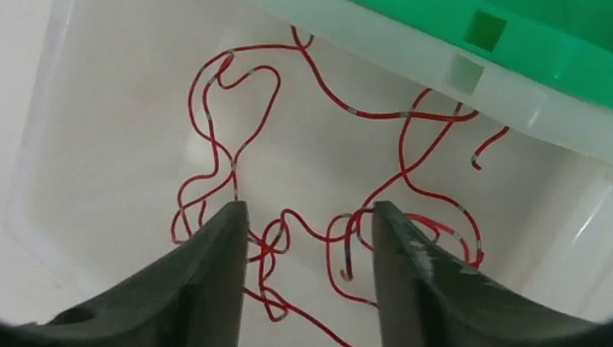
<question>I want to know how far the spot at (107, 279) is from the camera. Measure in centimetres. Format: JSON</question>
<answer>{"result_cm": 17.5}</answer>
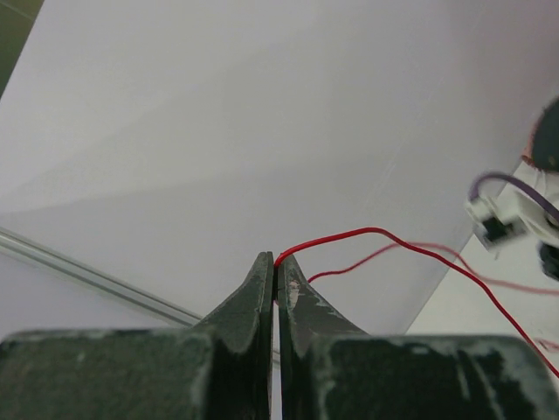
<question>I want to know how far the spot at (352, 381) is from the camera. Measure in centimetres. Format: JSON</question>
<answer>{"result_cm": 3.1}</answer>
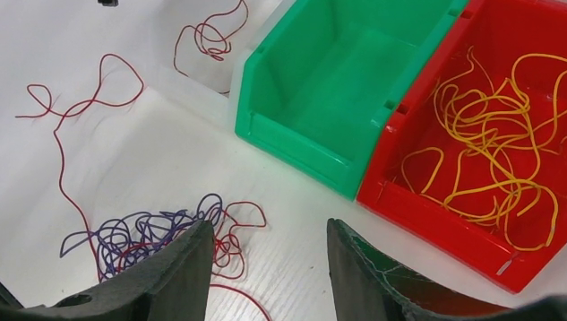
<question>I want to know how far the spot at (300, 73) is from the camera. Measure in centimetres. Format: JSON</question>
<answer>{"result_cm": 35.9}</answer>
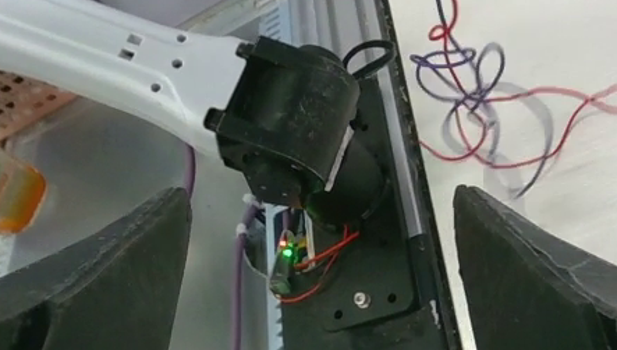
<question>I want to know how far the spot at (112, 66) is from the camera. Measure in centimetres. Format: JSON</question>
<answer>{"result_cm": 34.2}</answer>
